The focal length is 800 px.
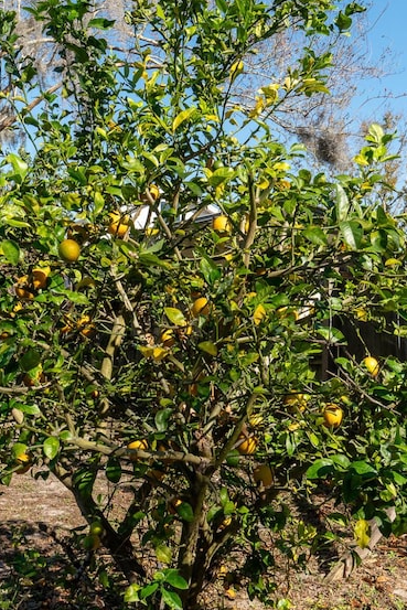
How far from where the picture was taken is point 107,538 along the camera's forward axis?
2.86m

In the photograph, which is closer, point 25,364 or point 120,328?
point 25,364

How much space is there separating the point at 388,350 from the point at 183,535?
3706 millimetres

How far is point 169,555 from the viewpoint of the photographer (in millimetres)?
2442

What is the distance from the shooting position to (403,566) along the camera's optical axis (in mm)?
4731

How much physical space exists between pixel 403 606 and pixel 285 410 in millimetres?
2183

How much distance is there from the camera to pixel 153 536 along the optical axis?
94.8 inches

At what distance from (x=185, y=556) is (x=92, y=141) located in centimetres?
146

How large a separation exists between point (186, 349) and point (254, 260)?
412 millimetres

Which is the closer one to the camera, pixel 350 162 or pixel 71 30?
pixel 71 30

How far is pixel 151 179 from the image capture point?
7.57 ft

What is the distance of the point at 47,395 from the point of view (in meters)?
2.34

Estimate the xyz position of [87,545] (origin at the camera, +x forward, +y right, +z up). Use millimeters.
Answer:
(2521, -369, -766)

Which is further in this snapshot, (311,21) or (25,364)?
(311,21)

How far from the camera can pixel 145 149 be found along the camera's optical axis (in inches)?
96.9

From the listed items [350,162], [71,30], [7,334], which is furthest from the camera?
[350,162]

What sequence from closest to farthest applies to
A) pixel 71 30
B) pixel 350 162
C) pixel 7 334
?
pixel 7 334 < pixel 71 30 < pixel 350 162

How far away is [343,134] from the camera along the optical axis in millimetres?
10458

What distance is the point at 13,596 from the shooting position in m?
3.57

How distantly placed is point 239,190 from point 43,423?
942 millimetres

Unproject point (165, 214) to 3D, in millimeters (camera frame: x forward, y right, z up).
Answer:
(2678, -126, 302)

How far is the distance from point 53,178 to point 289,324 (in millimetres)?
1010

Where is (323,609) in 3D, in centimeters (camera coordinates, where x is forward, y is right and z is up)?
(393, 59, -149)
